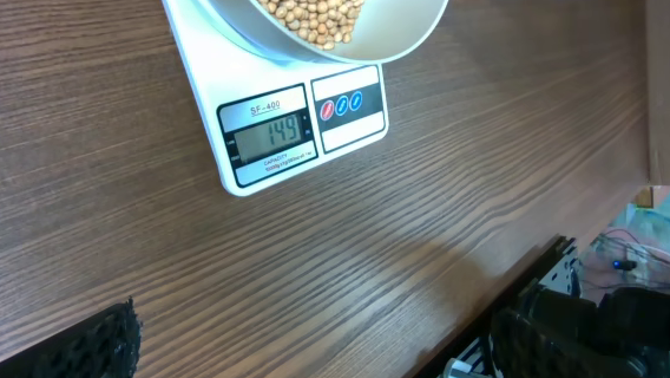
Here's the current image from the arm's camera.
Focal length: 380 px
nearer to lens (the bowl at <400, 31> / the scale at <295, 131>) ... The bowl.
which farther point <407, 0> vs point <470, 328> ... Point <470, 328>.
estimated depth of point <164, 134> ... 23.4 cm.
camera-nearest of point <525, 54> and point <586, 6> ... Point <525, 54>.
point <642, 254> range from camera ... 218.6 cm.
